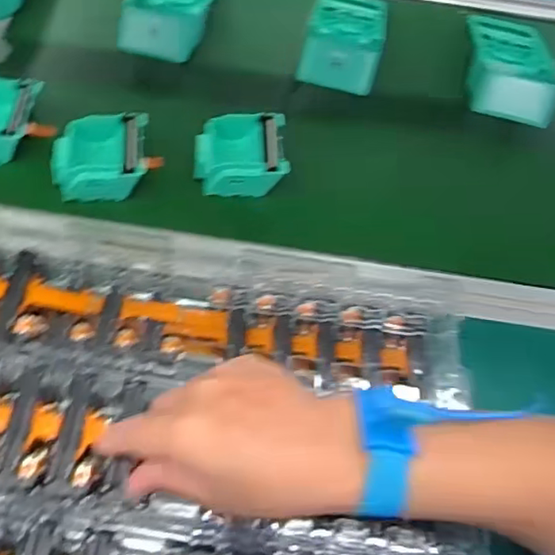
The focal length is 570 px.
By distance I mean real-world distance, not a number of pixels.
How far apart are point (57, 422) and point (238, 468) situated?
0.141 m

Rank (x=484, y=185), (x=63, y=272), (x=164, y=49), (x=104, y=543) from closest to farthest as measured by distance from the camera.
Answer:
(x=104, y=543) → (x=63, y=272) → (x=164, y=49) → (x=484, y=185)

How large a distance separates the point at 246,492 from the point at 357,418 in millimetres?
65

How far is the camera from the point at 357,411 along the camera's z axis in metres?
0.310

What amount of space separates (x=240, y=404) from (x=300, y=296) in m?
0.151

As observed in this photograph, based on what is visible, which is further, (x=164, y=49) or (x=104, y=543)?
(x=164, y=49)

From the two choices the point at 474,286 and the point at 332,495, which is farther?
the point at 474,286

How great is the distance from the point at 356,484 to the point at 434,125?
0.502 m

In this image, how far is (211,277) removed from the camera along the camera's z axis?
445 millimetres

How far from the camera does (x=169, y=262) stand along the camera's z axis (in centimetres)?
44.3

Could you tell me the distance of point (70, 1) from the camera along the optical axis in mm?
669

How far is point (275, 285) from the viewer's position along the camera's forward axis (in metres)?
0.448

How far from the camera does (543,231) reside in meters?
0.855

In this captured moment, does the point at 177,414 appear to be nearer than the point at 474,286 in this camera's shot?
Yes

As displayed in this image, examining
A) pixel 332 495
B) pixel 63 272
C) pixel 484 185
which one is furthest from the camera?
pixel 484 185

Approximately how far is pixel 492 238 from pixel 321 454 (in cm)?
73.8

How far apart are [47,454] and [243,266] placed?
180mm

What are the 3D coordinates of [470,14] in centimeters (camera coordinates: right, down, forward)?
(26.2, -35.9, 74.0)

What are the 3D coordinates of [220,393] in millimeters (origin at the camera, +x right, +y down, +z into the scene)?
(-30, 57, 313)

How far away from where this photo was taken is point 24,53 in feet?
1.979

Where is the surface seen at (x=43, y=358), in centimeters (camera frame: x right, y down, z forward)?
(-15.7, 5.1, 39.0)

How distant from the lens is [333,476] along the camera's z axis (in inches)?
11.71

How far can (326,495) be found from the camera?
29.7cm
